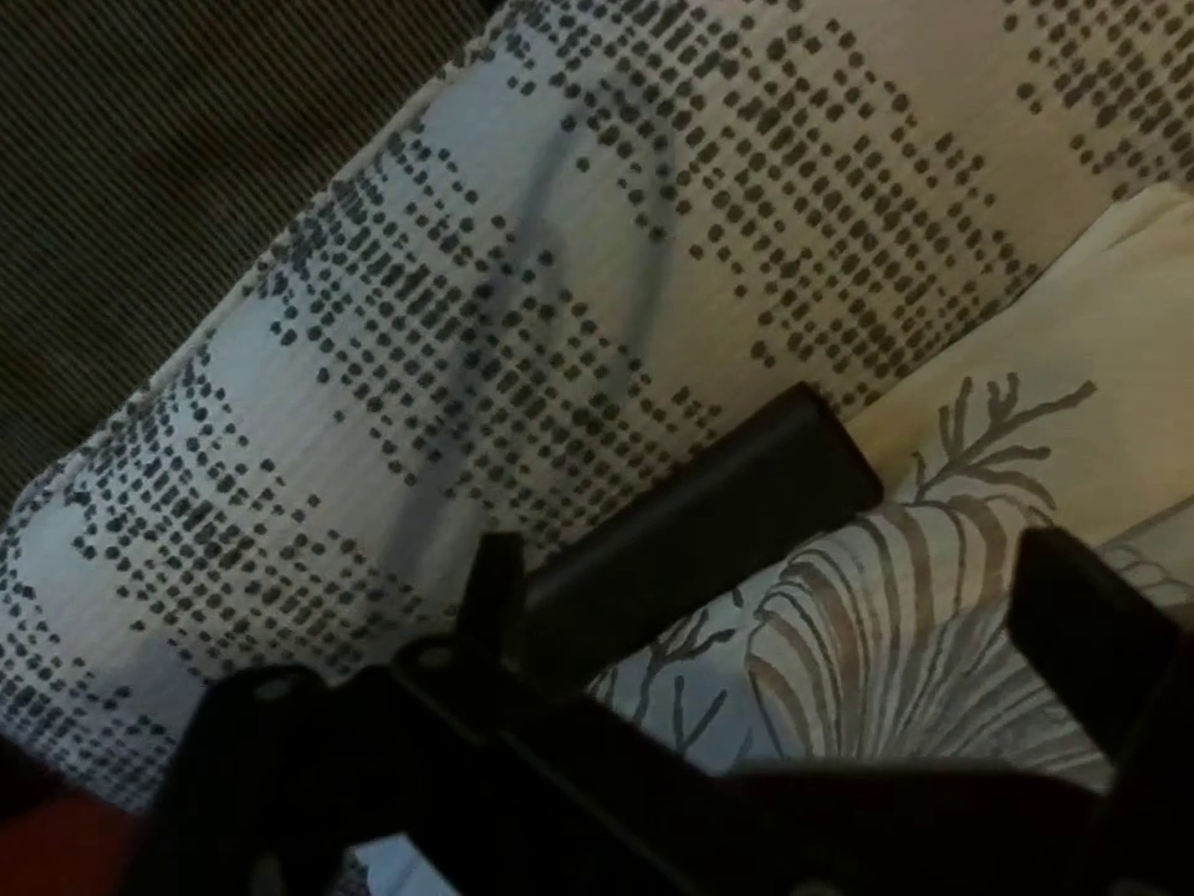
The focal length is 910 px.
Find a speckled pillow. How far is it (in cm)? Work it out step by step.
Location: (703, 200)
Edge pixels: (460, 55), (665, 470)
Size in pixels = √((665 − 460)² + (470 − 55)²) = 463 px
True size ≈ 16.6 cm
Distance = focal length × true size ÷ size in pixels = 910 × 16.6 ÷ 463 = 32.6 cm
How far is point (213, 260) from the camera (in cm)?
46.6
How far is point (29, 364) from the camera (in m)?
0.474
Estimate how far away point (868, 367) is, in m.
0.327
